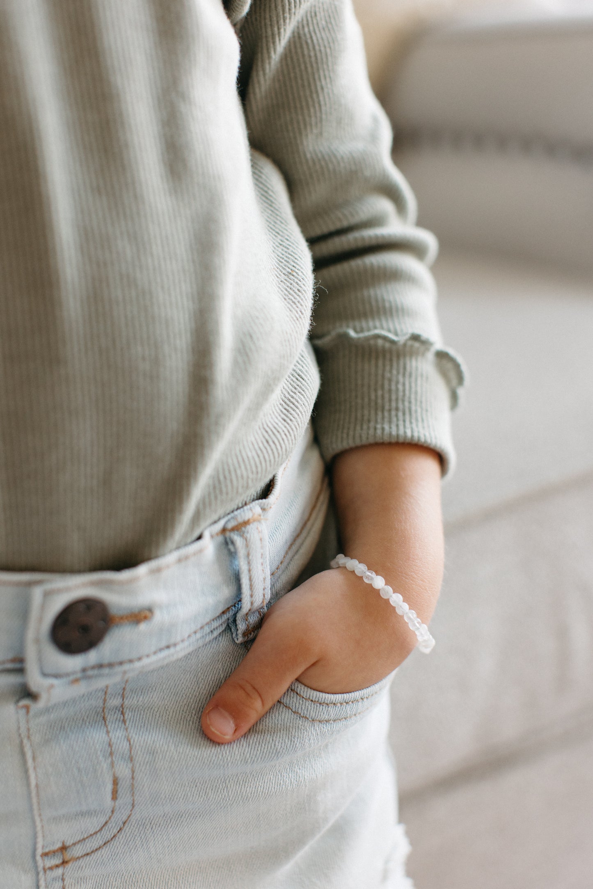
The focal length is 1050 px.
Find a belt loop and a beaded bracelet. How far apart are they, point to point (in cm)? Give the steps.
Belt loop: pixel (251, 573), depth ≈ 34.9 cm
Beaded bracelet: pixel (391, 596), depth ≈ 37.9 cm
Offset in the image plane ≈ 5.1 cm
Depth offset = 37.9 - 34.9 = 3.0 cm
Distance = sqrt(offset in the image plane^2 + depth offset^2) = sqrt(5.1^2 + 3.0^2) = 5.9 cm
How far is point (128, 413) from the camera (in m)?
0.311
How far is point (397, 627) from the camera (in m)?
0.379
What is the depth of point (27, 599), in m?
0.309
